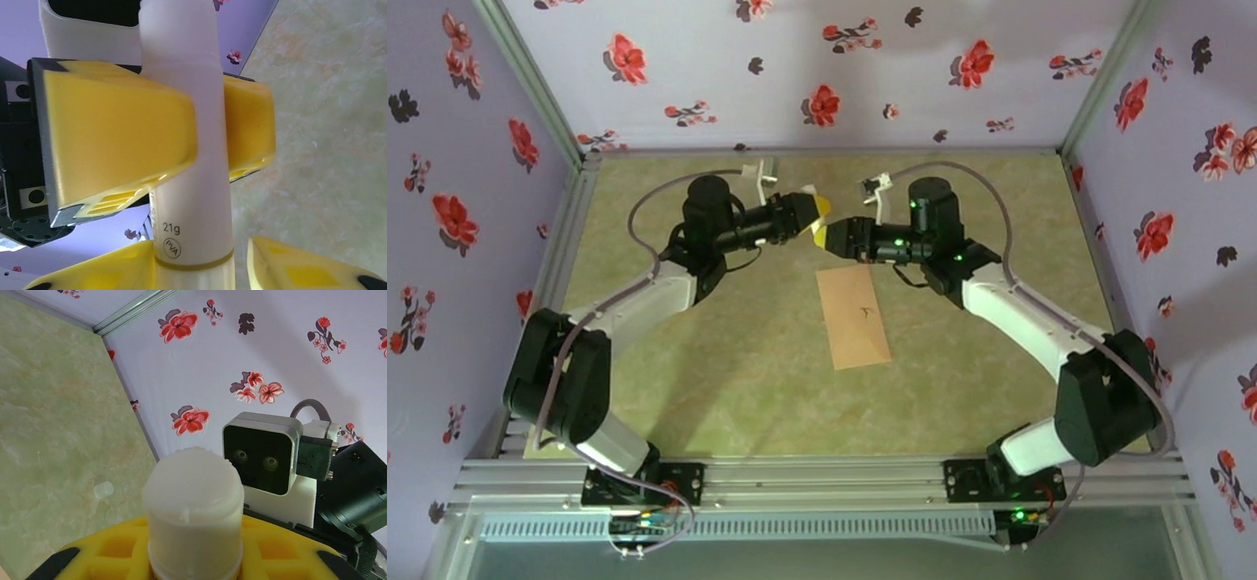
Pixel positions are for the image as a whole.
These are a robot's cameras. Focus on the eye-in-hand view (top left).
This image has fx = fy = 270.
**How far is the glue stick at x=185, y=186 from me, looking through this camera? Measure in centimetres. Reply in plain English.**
That's 7.0 cm.

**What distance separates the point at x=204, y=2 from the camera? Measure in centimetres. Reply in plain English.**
Maybe 7.2 cm.

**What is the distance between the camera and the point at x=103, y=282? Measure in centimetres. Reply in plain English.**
About 7.3 cm from the camera.

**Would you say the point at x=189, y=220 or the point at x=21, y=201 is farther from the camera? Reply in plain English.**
I'd go with the point at x=21, y=201.

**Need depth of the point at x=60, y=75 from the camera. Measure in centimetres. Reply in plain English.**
Somewhere near 6.2 cm.

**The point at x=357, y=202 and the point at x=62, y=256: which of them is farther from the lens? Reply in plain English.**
That's the point at x=62, y=256.

